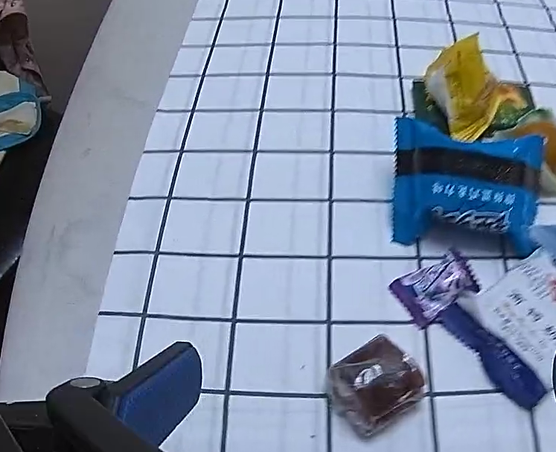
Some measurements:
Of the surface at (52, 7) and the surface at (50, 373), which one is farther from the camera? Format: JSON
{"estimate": "surface at (52, 7)"}
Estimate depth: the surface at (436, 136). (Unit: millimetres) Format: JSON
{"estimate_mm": 278}
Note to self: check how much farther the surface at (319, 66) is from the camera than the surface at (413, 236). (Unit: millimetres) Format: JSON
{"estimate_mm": 100}
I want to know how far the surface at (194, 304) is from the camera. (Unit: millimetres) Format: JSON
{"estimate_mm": 282}
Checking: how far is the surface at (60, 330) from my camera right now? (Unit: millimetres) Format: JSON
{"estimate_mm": 278}
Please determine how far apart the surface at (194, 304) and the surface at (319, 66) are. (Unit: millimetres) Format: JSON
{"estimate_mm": 201}
